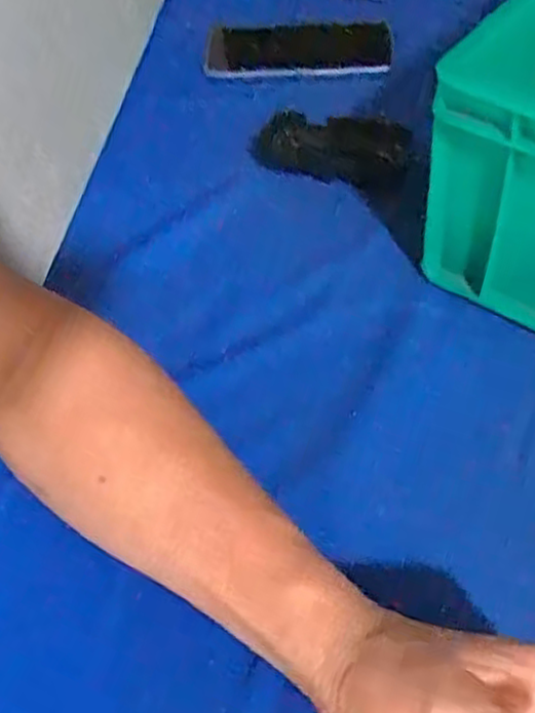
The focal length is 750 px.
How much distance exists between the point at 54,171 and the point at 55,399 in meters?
0.867

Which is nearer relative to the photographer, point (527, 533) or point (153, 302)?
point (527, 533)

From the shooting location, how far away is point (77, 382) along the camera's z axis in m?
0.364

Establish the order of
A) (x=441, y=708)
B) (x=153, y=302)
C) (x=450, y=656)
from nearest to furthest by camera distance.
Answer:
(x=441, y=708) → (x=450, y=656) → (x=153, y=302)

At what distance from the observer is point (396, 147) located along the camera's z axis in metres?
0.545

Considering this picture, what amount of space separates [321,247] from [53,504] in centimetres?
27.4

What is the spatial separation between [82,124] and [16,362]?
843mm

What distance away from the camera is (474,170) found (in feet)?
1.343

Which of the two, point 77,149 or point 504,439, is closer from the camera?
point 504,439

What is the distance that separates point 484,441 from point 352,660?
274mm

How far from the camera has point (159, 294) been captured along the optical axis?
24.70 inches

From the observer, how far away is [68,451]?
1.180 feet

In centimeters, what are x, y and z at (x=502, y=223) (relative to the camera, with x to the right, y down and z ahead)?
(13.3, -7.5, 42.4)

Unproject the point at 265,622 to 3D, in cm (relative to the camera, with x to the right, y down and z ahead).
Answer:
(-0.1, 11.1, 30.7)

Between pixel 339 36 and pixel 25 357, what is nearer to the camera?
pixel 25 357

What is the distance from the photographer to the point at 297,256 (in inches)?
22.33

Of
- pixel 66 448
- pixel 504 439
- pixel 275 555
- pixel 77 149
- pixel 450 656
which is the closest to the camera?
pixel 450 656

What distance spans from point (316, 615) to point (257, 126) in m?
0.401

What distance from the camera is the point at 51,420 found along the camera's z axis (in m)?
0.364

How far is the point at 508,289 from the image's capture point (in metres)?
0.455

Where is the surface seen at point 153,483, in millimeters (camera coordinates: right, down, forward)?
(-52, 58, 339)

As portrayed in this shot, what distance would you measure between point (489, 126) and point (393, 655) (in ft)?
0.848

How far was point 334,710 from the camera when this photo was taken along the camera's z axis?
282mm
